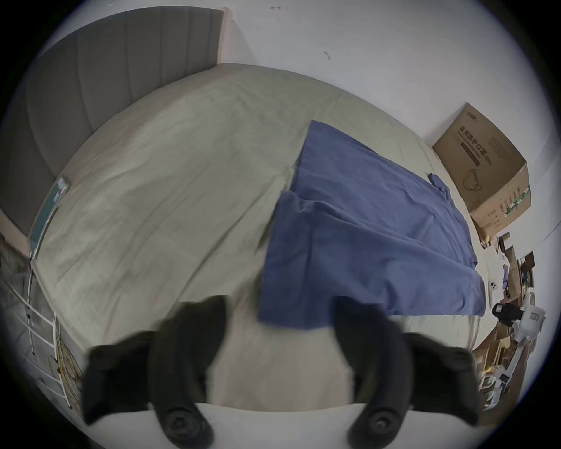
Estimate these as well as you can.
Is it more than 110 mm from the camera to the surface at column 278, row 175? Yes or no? Yes
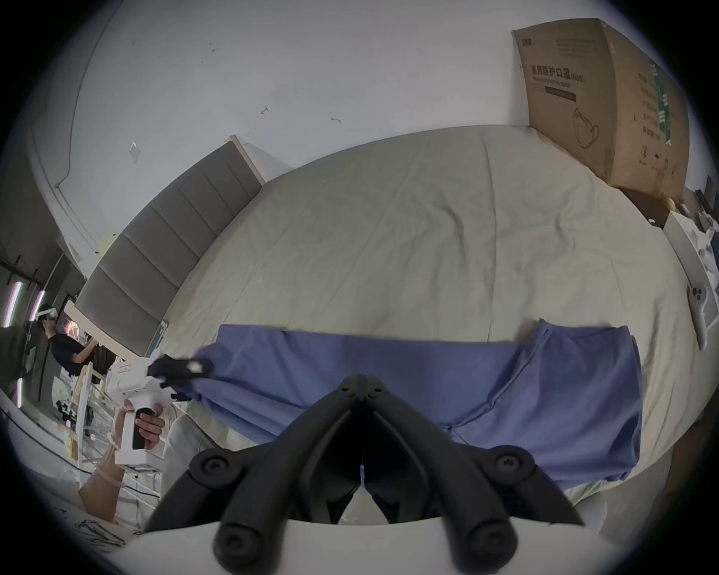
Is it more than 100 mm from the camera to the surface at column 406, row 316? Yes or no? Yes
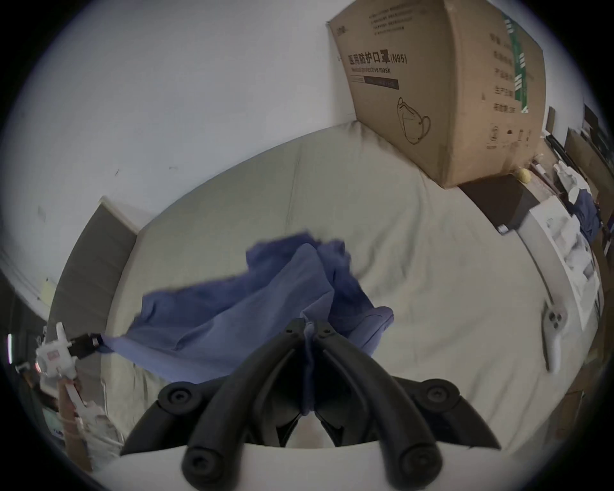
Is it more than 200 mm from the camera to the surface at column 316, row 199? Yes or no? Yes
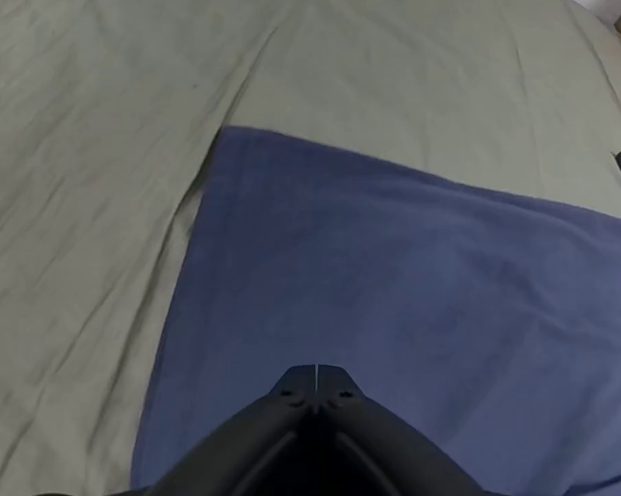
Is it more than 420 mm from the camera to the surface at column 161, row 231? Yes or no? No
